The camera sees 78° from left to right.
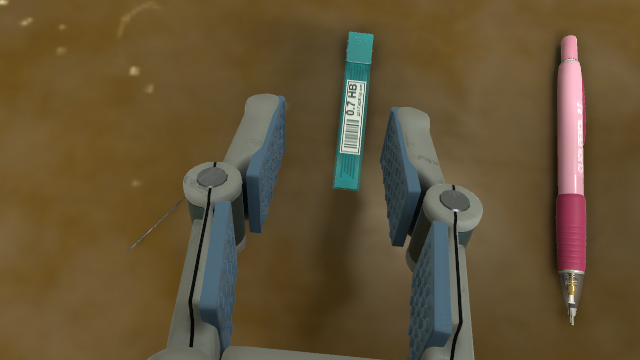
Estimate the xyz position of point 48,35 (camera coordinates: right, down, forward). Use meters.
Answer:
(-0.144, -0.076, 0.209)

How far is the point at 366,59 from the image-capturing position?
0.204 m

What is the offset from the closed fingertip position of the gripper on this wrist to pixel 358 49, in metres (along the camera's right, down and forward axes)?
(0.015, -0.058, 0.069)

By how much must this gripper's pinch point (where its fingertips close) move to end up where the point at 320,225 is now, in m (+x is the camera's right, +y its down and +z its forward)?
(-0.004, 0.031, 0.054)

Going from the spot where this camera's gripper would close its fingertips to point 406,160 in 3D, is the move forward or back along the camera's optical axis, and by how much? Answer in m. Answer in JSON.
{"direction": "back", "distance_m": 0.020}

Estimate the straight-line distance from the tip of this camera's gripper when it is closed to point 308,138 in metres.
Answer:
0.066

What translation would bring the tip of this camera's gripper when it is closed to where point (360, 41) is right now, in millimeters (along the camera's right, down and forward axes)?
(16, -63, 71)

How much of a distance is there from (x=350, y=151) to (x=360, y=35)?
6.4cm

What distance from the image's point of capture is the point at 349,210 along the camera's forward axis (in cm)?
19.2

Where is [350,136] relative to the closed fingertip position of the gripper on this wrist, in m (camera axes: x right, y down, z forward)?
(0.010, -0.012, 0.058)

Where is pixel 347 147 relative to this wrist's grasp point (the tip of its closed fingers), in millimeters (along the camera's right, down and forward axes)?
(9, -6, 57)

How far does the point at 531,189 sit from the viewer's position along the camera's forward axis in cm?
19.7

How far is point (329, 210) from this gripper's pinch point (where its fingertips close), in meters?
0.061

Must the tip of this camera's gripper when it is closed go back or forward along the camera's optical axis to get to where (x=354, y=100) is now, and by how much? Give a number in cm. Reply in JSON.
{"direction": "forward", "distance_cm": 6.3}

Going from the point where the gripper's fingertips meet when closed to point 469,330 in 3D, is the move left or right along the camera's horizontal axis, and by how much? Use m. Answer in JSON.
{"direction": "right", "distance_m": 0.027}

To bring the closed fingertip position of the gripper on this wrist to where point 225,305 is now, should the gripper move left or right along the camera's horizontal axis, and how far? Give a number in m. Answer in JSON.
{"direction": "left", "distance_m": 0.025}

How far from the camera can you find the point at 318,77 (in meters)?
0.208

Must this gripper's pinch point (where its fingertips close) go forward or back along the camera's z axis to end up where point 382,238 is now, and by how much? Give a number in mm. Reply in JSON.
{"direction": "forward", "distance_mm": 53}
